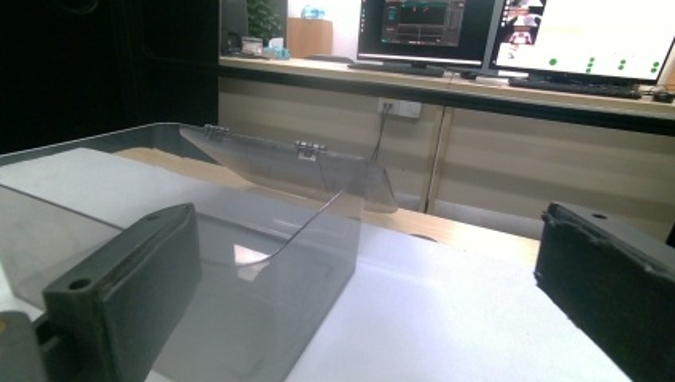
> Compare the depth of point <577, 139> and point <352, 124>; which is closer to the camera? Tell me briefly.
I'd say point <577, 139>.
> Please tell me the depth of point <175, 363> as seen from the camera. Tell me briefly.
Its depth is about 20 centimetres.
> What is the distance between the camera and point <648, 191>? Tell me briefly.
It's about 121 centimetres away.
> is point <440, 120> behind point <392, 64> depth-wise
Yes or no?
no
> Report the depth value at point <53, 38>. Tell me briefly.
It's 117 centimetres away.
